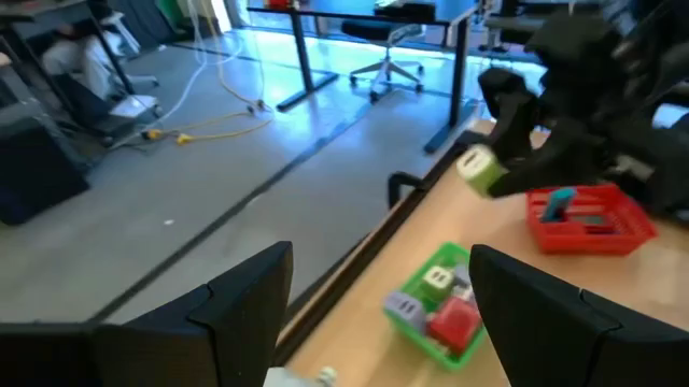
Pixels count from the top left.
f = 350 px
How far should you strafe to line up with the green block near <477, 170>? (Unit: inches) Leave out the unit. Use signs: + is right.
+3.9

What is the distance between the camera and the green block near <477, 170>? (Unit: inches) Leave out the unit.
11.5

